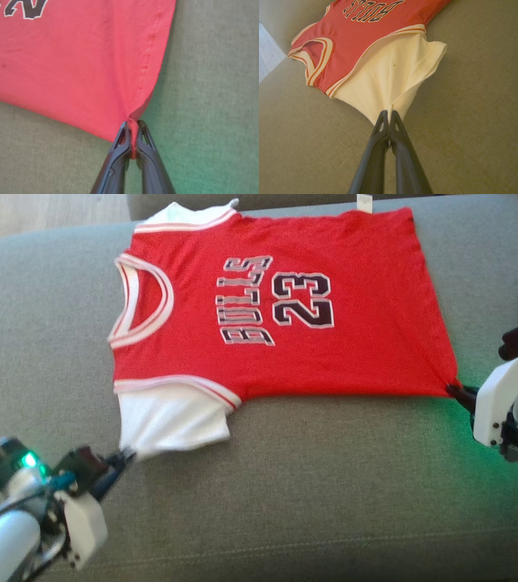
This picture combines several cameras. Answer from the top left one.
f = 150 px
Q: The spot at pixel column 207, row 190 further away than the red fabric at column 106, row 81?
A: No.
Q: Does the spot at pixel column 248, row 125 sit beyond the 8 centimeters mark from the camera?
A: Yes.
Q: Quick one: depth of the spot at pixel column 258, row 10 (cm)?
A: Its depth is about 14.1 centimeters.
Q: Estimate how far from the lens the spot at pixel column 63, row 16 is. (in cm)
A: It's roughly 18.6 centimeters from the lens.
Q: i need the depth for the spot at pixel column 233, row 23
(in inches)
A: Somewhere near 5.6 inches.
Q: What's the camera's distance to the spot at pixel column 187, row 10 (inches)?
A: I'd say 6.3 inches.
